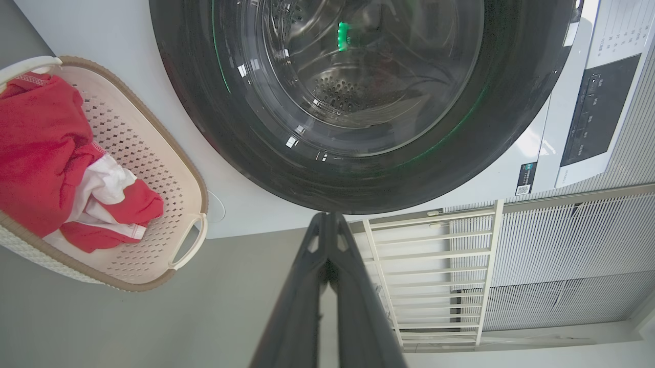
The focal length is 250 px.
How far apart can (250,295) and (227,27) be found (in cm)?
72.9

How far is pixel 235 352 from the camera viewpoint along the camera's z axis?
2.267ft

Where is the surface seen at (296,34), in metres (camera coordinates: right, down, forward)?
(-0.042, -0.213, 0.326)

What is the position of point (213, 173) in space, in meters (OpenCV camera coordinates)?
(-0.204, -0.038, 0.442)

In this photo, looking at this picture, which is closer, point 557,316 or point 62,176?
point 62,176

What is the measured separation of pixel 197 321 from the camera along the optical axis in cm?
57.1

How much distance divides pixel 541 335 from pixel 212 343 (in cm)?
242.4

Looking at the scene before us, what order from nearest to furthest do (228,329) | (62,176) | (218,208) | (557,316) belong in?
(62,176) → (218,208) → (228,329) → (557,316)

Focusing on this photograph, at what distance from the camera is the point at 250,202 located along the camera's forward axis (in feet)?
1.508

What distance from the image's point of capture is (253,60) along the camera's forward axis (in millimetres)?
349

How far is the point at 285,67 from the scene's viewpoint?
1.144 feet

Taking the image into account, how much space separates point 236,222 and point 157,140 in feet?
0.644

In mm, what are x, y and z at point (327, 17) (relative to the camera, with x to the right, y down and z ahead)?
(0, -227, 313)

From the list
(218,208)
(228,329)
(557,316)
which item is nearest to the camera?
(218,208)

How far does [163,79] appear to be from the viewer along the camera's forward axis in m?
0.369

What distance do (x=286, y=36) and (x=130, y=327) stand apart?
0.543 m

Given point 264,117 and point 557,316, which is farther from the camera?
point 557,316

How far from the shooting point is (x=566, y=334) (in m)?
1.774

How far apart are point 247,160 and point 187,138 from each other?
4.49 inches

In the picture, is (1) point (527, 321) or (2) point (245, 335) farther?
(1) point (527, 321)

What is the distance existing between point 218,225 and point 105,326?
0.784 feet

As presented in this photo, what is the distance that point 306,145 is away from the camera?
40.9 centimetres

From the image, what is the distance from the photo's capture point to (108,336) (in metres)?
0.385
